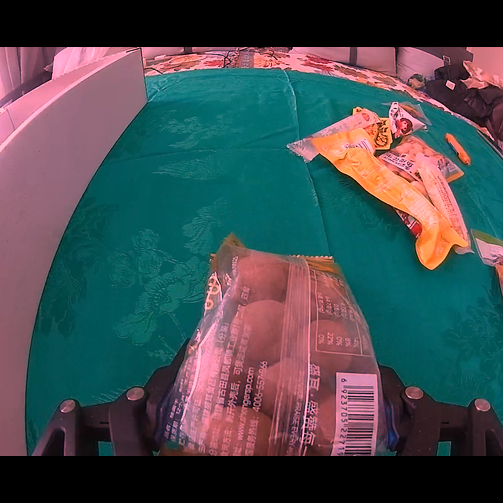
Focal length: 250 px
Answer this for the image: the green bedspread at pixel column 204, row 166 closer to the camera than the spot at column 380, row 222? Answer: No
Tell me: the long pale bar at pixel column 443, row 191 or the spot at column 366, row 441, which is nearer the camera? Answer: The spot at column 366, row 441
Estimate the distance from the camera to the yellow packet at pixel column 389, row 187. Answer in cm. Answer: 19.3 cm
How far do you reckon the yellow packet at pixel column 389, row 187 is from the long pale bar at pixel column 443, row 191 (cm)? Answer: 5.8 cm
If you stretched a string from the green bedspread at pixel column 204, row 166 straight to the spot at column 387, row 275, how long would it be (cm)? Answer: 18.0 cm
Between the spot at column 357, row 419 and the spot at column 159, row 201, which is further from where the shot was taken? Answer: The spot at column 159, row 201
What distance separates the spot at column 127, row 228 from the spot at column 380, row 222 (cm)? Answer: 20.4 cm
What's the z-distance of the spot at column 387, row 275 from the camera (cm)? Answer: 16.2 cm
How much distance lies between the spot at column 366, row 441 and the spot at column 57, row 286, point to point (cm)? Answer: 21.0 cm
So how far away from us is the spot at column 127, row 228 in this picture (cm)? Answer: 18.2 cm
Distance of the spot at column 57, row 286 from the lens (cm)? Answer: 15.1 cm
